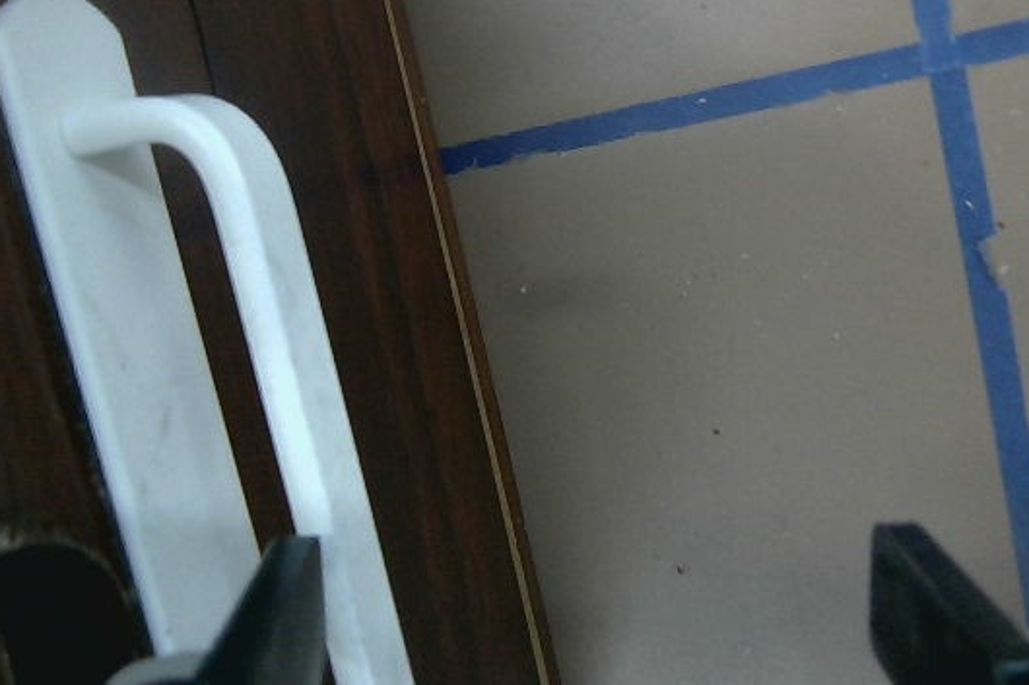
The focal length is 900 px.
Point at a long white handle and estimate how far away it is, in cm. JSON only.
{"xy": [82, 127], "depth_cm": 14.9}
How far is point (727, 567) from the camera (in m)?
0.302
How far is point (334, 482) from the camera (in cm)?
15.2
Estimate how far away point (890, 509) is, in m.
0.283
